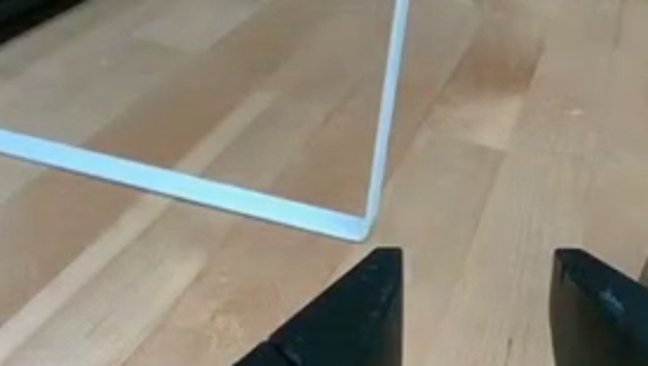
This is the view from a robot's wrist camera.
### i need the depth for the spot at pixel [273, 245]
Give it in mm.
324

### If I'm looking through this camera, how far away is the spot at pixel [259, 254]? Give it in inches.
13

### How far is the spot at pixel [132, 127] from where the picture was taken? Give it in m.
0.39

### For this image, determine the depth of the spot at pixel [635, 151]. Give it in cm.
41

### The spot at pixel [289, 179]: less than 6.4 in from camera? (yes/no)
no

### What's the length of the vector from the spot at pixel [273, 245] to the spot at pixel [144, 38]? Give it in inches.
8

